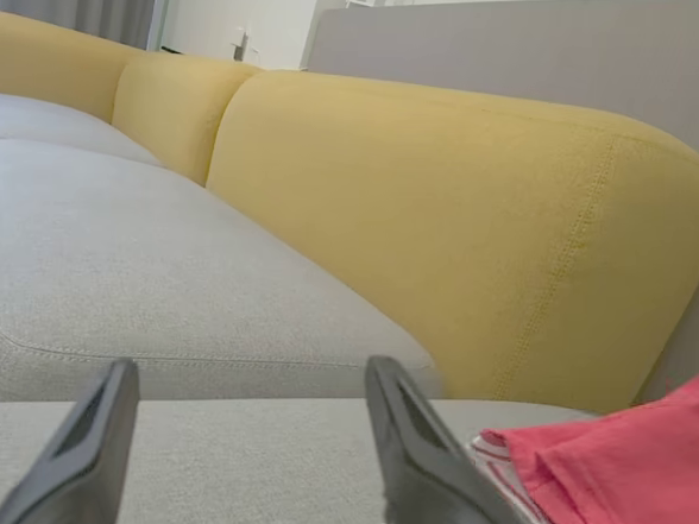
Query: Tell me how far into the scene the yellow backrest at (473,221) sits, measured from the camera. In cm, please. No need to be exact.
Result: 82 cm.
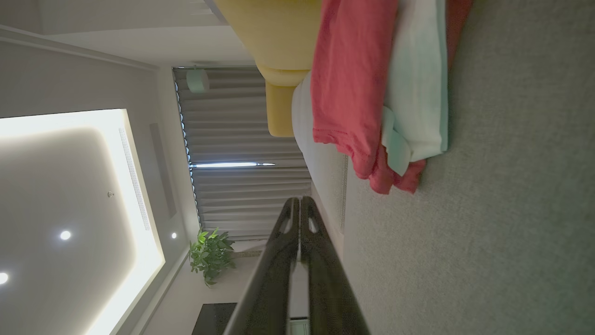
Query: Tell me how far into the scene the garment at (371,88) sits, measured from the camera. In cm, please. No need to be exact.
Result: 16 cm.
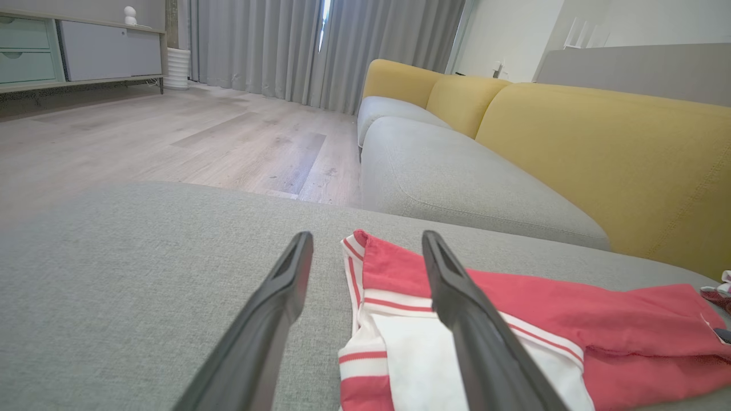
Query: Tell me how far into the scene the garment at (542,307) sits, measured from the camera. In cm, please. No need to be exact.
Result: 22 cm.
